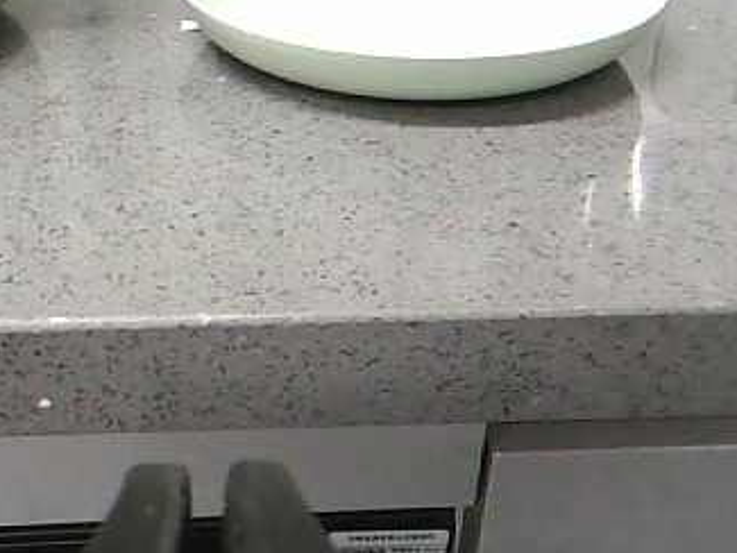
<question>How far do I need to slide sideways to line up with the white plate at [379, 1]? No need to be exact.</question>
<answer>It comes to 0.08 m to the right.</answer>
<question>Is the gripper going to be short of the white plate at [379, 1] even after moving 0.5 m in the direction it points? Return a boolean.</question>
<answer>False</answer>
